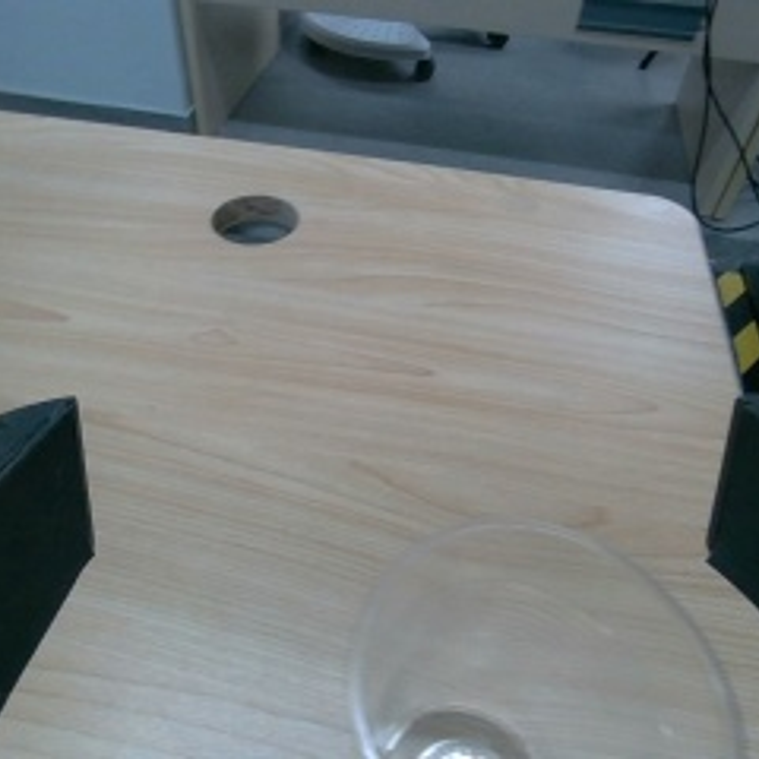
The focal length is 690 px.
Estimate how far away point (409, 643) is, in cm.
22.3
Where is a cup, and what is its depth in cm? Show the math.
Position in the image: (529, 656)
Endpoints: (355, 640), (703, 640)
Apparent size = 703 - 355 = 348 px
Actual size: about 10.7 cm
Distance from the camera = focal length * actual size / apparent size = 690 * 10.7 / 348 = 21.2 cm
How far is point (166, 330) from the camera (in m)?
0.328
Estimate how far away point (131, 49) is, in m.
1.549
